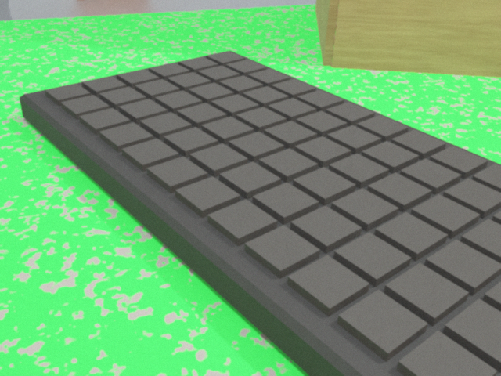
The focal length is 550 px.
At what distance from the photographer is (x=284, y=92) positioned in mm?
274

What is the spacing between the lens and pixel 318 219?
178 millimetres

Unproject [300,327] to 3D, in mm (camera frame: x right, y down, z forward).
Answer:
(13, 36, 142)

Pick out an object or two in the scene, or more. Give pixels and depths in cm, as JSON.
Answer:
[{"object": "keyboard", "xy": [300, 210], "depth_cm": 18.2}]

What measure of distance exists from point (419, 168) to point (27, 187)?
0.505 feet

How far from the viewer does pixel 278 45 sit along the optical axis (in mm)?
397

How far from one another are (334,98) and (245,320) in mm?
141

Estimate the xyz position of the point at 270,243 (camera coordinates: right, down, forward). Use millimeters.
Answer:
(6, 17, 166)

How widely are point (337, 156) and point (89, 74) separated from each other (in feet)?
0.603

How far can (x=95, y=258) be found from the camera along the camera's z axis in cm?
18.4

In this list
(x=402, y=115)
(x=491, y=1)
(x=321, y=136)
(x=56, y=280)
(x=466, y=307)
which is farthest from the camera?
(x=491, y=1)

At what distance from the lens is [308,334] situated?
0.459 feet

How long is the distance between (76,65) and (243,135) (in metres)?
0.164

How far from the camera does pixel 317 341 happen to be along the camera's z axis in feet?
0.453

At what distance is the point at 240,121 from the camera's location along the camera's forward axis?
0.246 m

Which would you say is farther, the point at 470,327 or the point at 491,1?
the point at 491,1

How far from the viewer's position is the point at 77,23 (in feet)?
1.394
